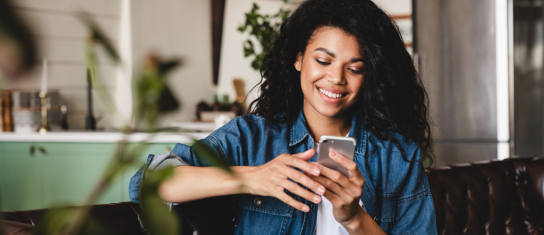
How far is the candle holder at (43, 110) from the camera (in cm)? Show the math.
Opposite edges: (43, 92), (43, 133)
Physical size ≈ 30.4 cm
Size in the image = 133 - 92 = 41 px
Focal length ≈ 390 px
Depth = focal length * physical size / size in the image = 390 * 30.4 / 41 = 289.2 cm
